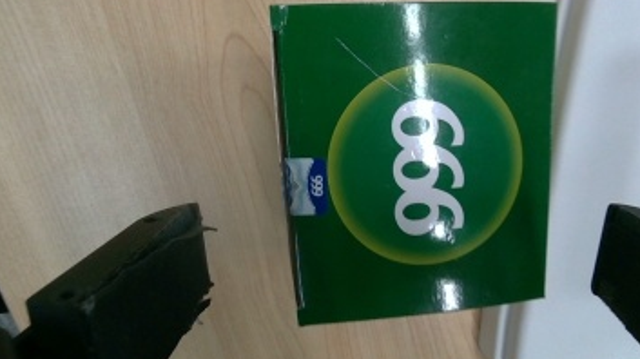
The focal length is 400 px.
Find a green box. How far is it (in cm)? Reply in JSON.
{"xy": [414, 80], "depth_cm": 10.0}
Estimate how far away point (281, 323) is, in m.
0.190
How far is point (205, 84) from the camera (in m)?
0.165
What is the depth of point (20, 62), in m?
0.155
